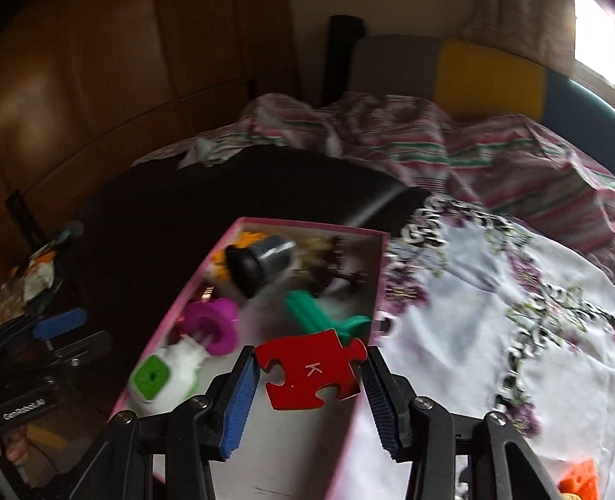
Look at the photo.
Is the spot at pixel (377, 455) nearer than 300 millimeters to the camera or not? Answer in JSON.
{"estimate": true}
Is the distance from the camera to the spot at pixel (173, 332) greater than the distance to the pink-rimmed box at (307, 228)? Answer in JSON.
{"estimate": false}
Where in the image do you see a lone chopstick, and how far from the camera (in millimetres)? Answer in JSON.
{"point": null, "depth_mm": null}
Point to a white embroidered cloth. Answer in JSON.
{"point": [508, 368]}
